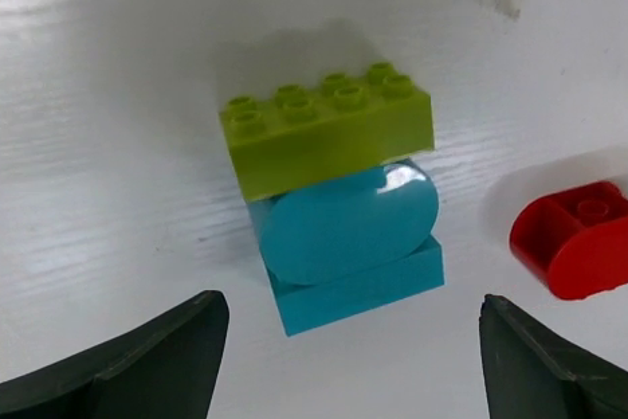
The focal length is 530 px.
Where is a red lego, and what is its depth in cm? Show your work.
Pixel: (585, 241)
Edge pixels: (574, 188), (606, 289)
Size in pixels = √((606 - 574)² + (289 - 188)²) = 106 px
Physical size ≈ 4.8 cm
Distance from the camera = focal length · physical size / size in pixels = 530 · 4.8 / 106 = 24.0 cm
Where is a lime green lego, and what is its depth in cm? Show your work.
Pixel: (295, 140)
Edge pixels: (231, 153), (428, 97)
Size in pixels = √((428 - 231)² + (153 - 97)²) = 205 px
Physical size ≈ 6.2 cm
Distance from the camera = focal length · physical size / size in pixels = 530 · 6.2 / 205 = 16.0 cm
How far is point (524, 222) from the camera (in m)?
0.240
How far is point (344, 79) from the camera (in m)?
0.174
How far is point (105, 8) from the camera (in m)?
0.149
